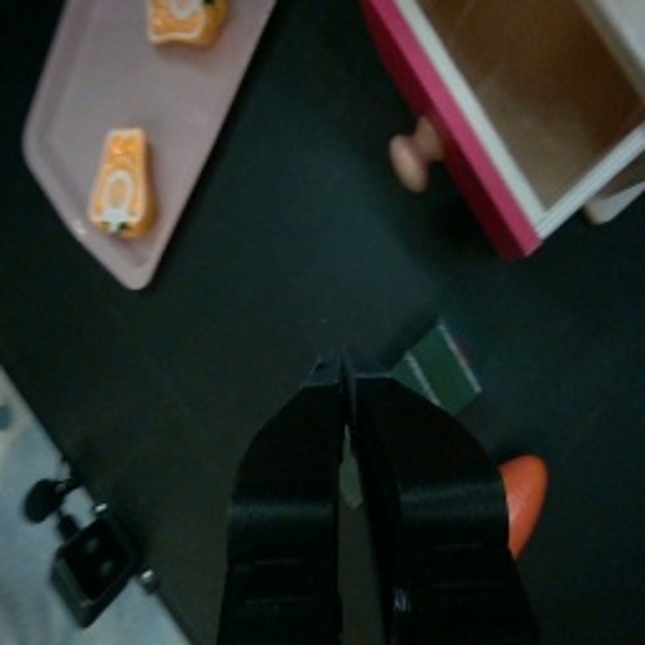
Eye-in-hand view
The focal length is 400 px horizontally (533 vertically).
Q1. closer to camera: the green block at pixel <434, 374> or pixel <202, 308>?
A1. The green block at pixel <434, 374> is the nearer one.

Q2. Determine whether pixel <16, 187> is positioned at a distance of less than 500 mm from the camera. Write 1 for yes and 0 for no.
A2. 1

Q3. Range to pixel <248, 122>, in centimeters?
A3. Roughly 27.2 cm from the viewpoint.

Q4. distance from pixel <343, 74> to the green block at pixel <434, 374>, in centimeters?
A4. roughly 15.0 cm

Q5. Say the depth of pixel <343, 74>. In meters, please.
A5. Somewhere near 0.249 m.

